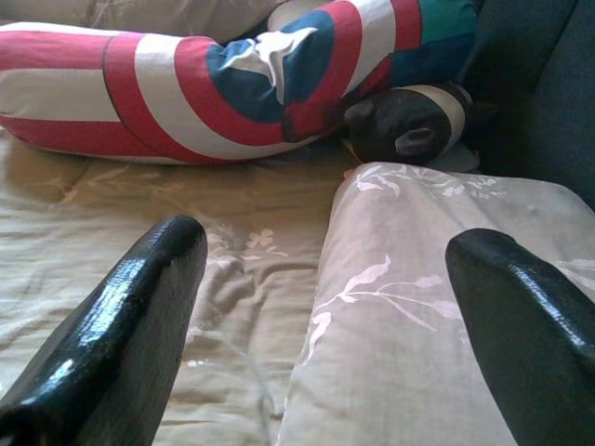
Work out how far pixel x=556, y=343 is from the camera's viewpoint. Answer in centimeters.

6.3 centimeters

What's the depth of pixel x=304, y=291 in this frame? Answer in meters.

0.433 meters

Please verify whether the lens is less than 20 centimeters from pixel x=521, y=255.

yes

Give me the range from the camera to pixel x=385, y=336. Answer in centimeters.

28.7 centimeters

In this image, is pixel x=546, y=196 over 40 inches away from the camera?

no

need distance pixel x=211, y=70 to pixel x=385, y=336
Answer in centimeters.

38.5 centimeters

